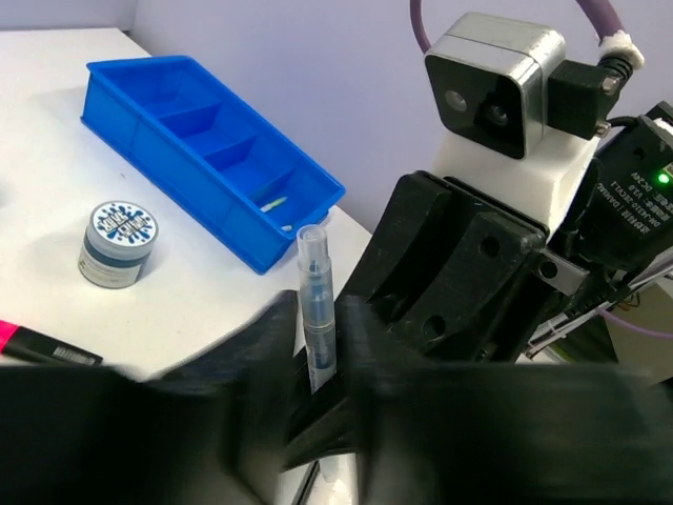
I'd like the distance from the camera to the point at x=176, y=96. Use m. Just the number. 0.688
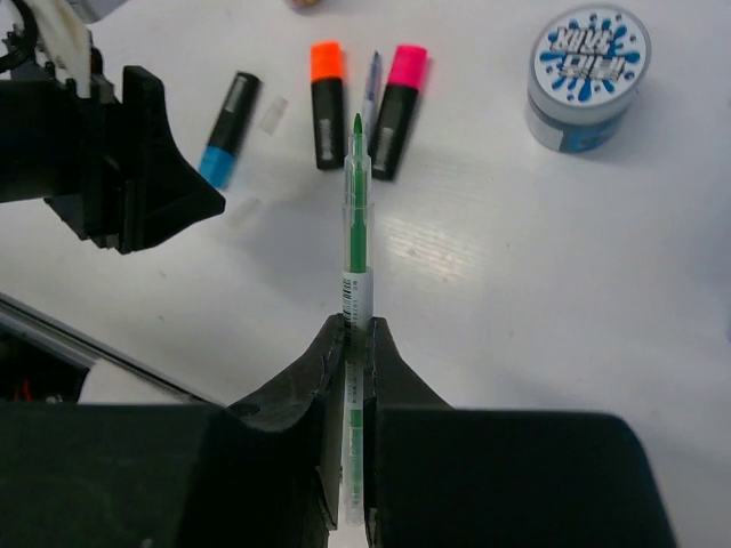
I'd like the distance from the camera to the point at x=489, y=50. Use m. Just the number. 0.339
